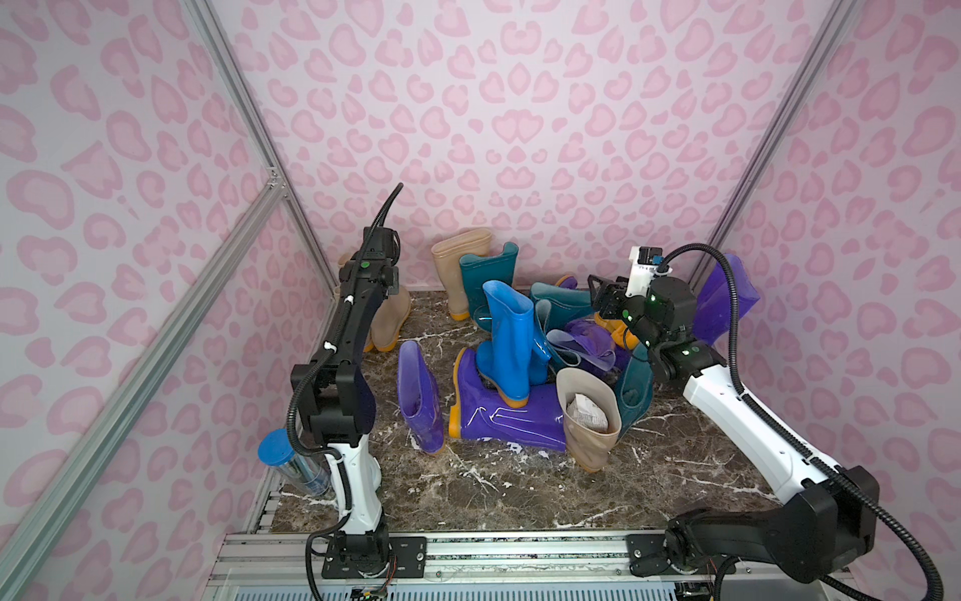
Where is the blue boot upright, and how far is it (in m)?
(513, 359), 0.810 m
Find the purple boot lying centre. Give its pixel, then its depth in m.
(477, 412), 0.877 m
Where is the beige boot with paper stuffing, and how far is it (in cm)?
(590, 400), 74.8 cm
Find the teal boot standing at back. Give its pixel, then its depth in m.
(477, 270), 0.942 m
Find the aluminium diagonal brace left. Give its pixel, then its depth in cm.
(128, 396), 54.8 cm
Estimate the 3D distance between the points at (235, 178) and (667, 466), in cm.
116.5
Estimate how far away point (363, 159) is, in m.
0.945
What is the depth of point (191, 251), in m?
0.704
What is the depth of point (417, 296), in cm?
121.9
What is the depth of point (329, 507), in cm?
81.8
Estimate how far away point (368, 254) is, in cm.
72.6
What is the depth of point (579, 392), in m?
0.769
